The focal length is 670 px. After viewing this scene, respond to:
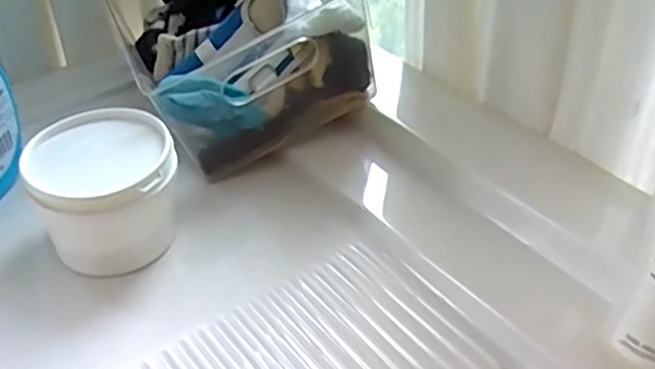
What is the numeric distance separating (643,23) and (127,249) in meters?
0.471

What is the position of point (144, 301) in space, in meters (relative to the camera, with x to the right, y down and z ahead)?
(-0.205, 0.132, 0.757)

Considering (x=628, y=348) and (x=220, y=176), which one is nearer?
(x=628, y=348)

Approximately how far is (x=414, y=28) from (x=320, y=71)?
0.479ft

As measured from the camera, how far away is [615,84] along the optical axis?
59.1cm

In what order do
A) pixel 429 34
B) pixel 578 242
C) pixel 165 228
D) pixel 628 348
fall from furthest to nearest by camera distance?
pixel 578 242
pixel 429 34
pixel 165 228
pixel 628 348

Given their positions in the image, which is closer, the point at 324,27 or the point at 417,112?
the point at 324,27

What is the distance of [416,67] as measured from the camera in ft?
2.643

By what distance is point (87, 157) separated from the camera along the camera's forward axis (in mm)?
612

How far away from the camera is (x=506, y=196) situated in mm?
820

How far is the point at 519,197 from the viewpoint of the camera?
0.815 m

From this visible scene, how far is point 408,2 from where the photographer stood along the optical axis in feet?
2.430

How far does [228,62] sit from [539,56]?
298 millimetres

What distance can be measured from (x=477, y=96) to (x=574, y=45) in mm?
145

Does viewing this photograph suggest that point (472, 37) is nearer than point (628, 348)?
No

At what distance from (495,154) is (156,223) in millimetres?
399

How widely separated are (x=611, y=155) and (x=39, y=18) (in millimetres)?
684

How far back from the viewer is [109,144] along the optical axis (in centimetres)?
61.9

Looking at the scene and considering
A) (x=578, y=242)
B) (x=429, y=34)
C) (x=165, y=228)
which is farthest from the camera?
(x=578, y=242)

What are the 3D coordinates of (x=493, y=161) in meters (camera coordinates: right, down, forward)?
(0.194, -0.027, 0.788)

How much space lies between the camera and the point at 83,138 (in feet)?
2.037

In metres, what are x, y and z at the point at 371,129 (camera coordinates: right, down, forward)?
(0.049, -0.061, 0.746)

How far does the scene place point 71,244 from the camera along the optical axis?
0.579 meters
